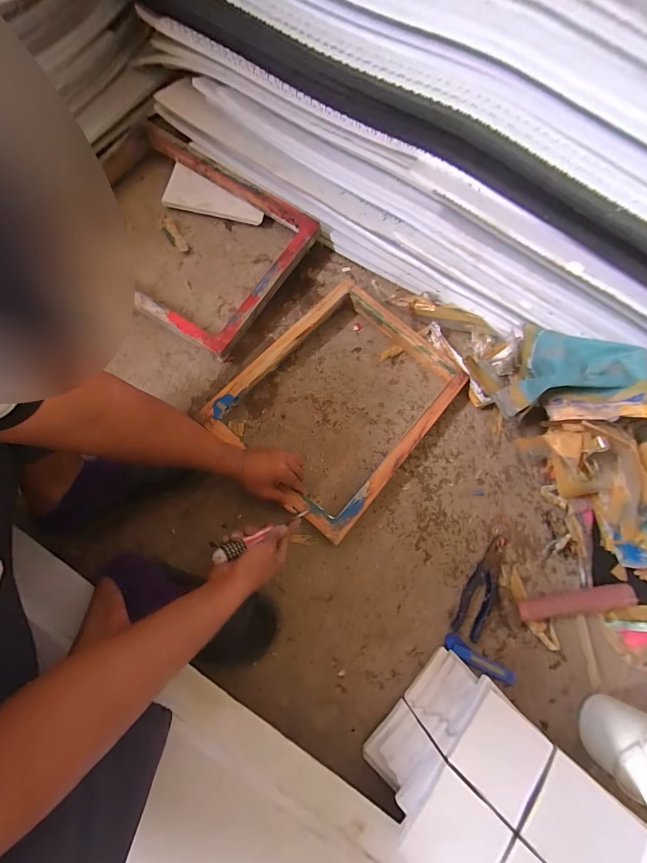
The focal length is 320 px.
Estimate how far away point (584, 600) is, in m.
0.576
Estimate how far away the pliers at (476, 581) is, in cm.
59.0
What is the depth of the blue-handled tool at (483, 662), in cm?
57.3
